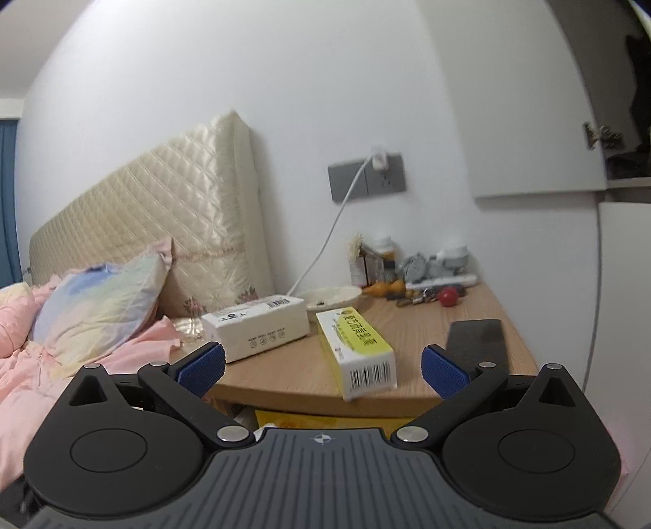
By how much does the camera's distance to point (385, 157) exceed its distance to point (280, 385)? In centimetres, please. Point (385, 157) is 28.9 cm farther back.
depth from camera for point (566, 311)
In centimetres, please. That's 54.4 cm.
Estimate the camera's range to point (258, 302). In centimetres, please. 42.7 cm.
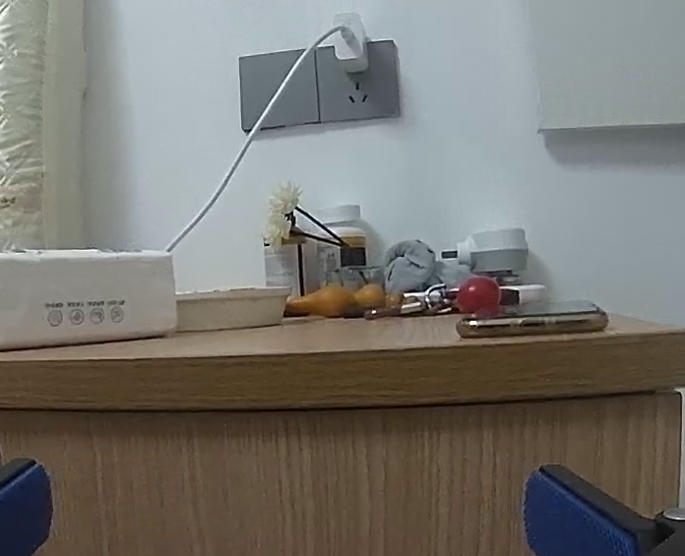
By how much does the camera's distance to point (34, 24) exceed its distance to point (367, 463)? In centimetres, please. Point (34, 24) is 39.8 cm farther back.
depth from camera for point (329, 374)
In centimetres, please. That's 31.2 cm.
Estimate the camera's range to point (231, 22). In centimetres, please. 78.2 cm.
